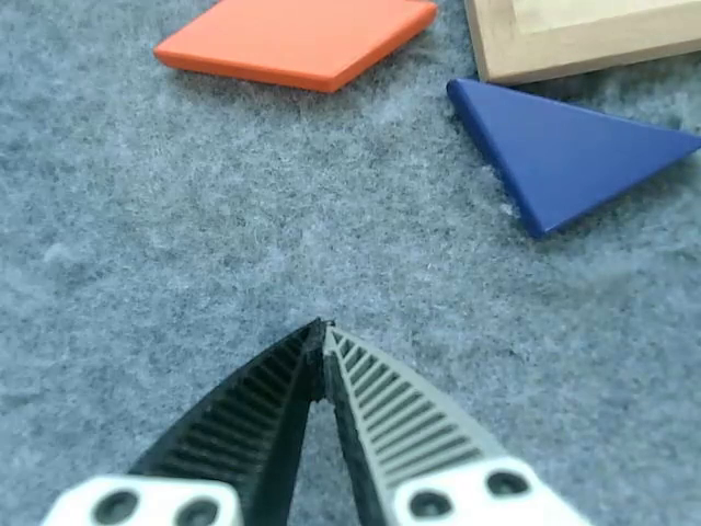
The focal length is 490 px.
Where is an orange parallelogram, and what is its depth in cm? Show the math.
Position in the image: (296, 39)
Edges: (157, 46), (400, 46)
Apparent size = 400 - 157 = 243 px
True size: about 6.3 cm
Distance = focal length * true size / apparent size = 490 * 6.3 / 243 = 12.7 cm
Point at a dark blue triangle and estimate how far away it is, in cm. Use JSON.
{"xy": [569, 155], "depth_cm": 12.0}
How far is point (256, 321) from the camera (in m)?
0.133
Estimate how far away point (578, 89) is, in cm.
12.9
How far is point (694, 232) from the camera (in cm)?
12.5
